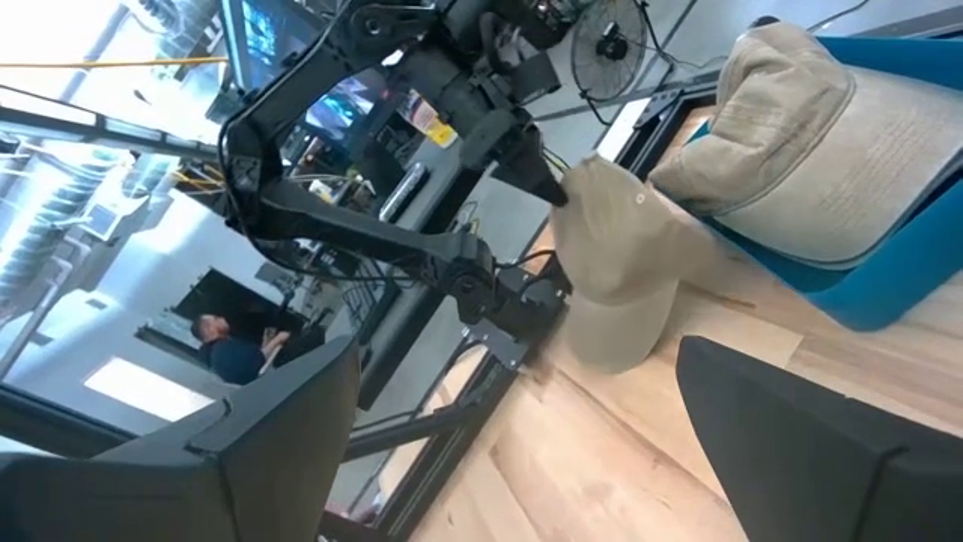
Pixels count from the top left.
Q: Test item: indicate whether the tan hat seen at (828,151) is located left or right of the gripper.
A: Relative to my fingers, the tan hat seen at (828,151) is on my right.
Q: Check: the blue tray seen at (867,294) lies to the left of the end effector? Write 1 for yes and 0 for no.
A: 0
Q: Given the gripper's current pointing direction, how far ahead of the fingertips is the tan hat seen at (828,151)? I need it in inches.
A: Projected onto the approach axis, the distance from the fingertips to the tan hat seen at (828,151) comes to 9.7 in.
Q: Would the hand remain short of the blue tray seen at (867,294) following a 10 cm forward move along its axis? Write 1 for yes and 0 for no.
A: 1
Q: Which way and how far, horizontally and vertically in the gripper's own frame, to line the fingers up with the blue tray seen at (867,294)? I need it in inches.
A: The alignment correction needed for the blue tray seen at (867,294) in the gripper frame is 9.0 in right and 2.4 in down.
